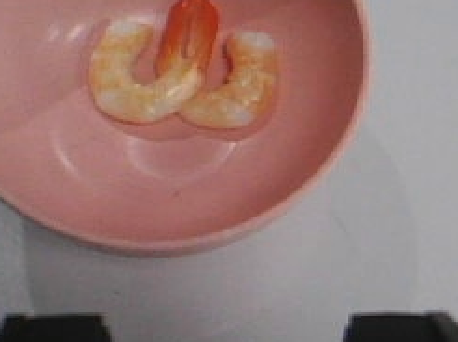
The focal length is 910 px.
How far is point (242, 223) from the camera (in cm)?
26.5
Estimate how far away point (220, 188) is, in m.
0.318
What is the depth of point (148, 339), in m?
0.306
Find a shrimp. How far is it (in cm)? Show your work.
Location: (231, 106)
Endpoints: (210, 128), (271, 38)
Span in pixels = √((271 - 210)² + (128 - 38)²) = 109 px
Actual span ≈ 4.0 cm
Distance from the camera = focal length · actual span / span in pixels = 910 · 4.0 / 109 = 33.4 cm
